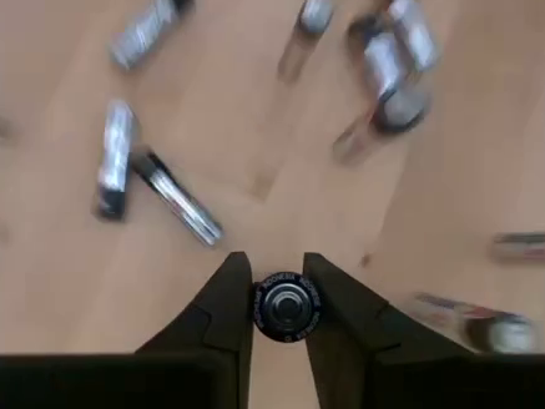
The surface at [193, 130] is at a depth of 16 centimetres.
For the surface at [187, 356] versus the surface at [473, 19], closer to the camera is the surface at [187, 356].
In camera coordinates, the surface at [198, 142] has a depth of 16 centimetres.
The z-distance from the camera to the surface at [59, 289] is 14 centimetres.
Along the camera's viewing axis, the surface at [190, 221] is 15 centimetres out.
